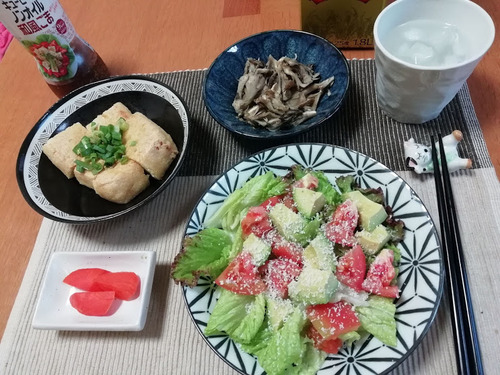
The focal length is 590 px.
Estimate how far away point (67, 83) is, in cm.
59.8
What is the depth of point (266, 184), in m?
0.48
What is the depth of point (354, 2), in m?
0.54
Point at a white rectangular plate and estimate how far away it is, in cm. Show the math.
Pixel: (61, 292)
Edges: (37, 304), (152, 279)
Size in the image = √((152 − 37)² + (304 − 279)²) = 118 px
Real size ≈ 9.4 cm
Depth = focal length × real size / size in the image = 590 × 9.4 / 118 = 47.0 cm
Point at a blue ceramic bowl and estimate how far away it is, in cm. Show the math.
Pixel: (277, 49)
Edges: (203, 92), (346, 62)
Size in the image = √((346 − 203)² + (92 − 62)²) = 146 px
Real size ≈ 13.6 cm
Depth = focal length × real size / size in the image = 590 × 13.6 / 146 = 55.0 cm
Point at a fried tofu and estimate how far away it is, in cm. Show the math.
Pixel: (137, 152)
Edges: (47, 156), (177, 153)
Size in the image = √((177 − 47)² + (156 − 153)²) = 130 px
Real size ≈ 11.3 cm
Depth = focal length × real size / size in the image = 590 × 11.3 / 130 = 51.3 cm
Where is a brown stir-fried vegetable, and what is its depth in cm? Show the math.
Pixel: (278, 92)
Edges: (234, 99), (332, 83)
Size in the image = √((332 − 234)² + (99 − 83)²) = 99 px
Real size ≈ 9.0 cm
Depth = focal length × real size / size in the image = 590 × 9.0 / 99 = 53.6 cm
